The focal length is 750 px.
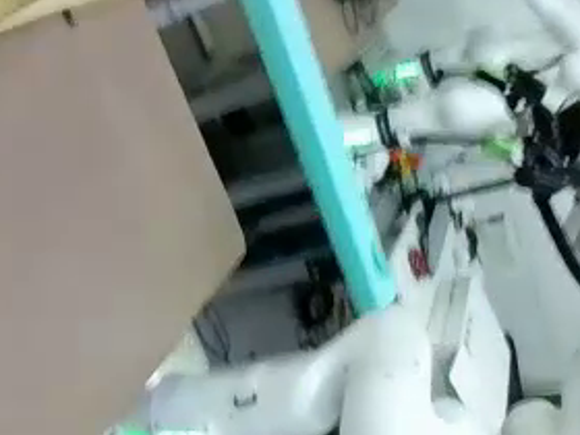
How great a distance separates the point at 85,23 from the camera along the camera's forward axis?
88.1 cm

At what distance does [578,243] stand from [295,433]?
0.441 metres

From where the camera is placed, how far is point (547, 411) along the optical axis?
108.5cm

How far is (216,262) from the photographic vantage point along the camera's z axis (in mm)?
1036

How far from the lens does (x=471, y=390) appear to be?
203.6 centimetres

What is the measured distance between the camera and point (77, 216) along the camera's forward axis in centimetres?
79.6

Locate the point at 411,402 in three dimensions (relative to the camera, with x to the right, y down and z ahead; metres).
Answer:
(0.149, 0.226, 0.893)

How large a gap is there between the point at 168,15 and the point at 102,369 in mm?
1472

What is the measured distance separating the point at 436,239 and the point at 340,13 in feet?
2.773

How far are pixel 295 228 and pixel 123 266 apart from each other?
1.858 meters

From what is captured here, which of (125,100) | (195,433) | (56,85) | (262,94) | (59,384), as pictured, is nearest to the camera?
(59,384)

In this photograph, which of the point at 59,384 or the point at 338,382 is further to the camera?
the point at 338,382

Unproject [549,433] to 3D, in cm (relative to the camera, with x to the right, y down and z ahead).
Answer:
(38.6, 31.5, 103.5)

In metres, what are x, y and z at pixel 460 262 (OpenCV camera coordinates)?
(0.608, 0.153, 2.631)

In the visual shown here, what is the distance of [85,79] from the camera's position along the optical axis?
85.9 cm

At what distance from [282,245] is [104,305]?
1.865m

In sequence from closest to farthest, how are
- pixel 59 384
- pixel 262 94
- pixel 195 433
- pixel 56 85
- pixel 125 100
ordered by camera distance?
pixel 59 384 → pixel 56 85 → pixel 125 100 → pixel 195 433 → pixel 262 94

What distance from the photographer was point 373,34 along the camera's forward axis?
2442 mm

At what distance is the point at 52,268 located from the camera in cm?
74.4

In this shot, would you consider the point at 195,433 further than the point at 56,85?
Yes

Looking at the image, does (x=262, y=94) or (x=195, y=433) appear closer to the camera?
(x=195, y=433)

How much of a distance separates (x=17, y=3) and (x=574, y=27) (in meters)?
1.438

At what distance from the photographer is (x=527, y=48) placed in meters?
2.513
